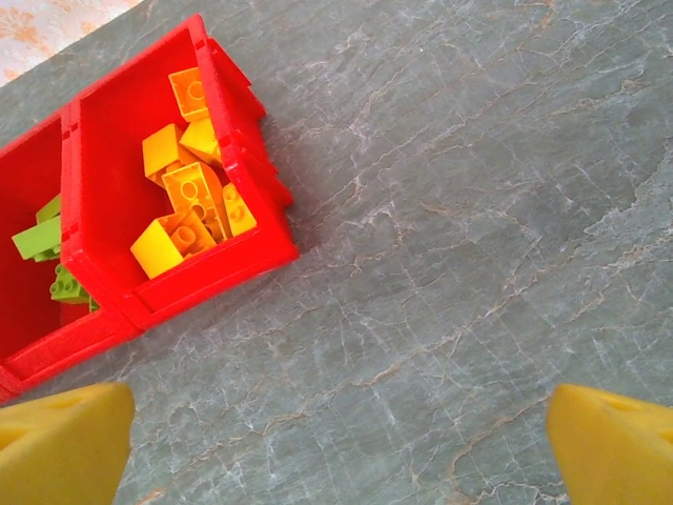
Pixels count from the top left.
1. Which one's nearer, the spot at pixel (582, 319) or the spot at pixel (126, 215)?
the spot at pixel (582, 319)
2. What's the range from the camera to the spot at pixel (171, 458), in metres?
around 0.265m
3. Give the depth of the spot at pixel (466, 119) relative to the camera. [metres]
around 0.263m
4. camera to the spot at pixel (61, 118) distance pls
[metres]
around 0.302m
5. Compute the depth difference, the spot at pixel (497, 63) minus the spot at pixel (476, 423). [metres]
around 0.063m
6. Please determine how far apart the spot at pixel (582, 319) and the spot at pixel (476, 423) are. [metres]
around 0.074m
